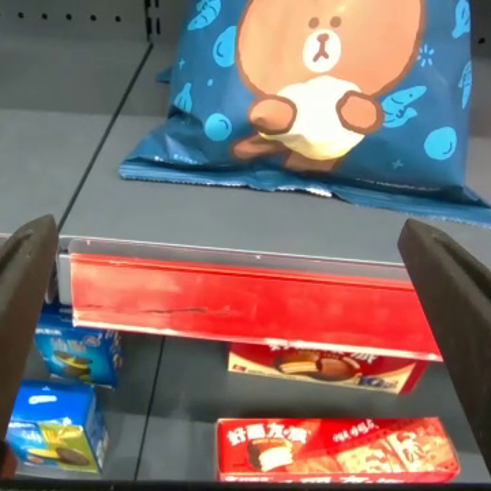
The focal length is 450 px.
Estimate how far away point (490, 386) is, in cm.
8.4
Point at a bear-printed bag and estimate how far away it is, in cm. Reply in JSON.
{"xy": [321, 97], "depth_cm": 23.5}
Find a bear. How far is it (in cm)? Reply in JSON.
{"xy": [325, 49], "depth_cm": 23.5}
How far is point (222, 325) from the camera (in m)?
0.244
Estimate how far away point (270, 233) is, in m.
0.240
